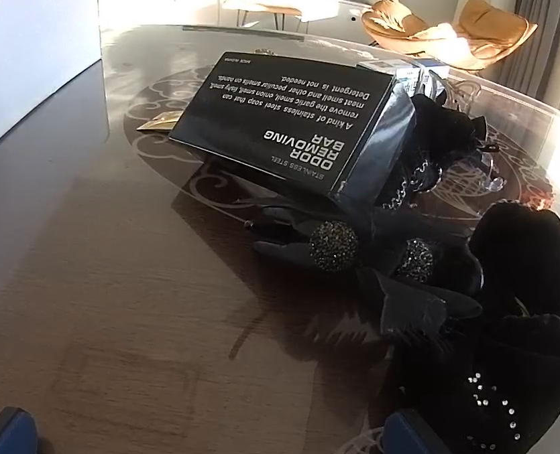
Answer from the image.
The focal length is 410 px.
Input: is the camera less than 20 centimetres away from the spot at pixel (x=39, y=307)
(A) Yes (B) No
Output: (A) Yes
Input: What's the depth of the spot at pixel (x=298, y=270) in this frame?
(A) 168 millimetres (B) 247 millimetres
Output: (A) 168 millimetres
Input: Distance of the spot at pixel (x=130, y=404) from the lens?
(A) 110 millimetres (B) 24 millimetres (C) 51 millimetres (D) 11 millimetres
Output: (A) 110 millimetres
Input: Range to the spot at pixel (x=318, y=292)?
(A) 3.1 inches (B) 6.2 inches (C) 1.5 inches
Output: (B) 6.2 inches
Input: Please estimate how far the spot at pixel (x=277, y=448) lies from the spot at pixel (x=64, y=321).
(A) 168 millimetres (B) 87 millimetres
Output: (B) 87 millimetres
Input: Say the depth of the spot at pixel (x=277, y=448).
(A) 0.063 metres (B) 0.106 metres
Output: (B) 0.106 metres
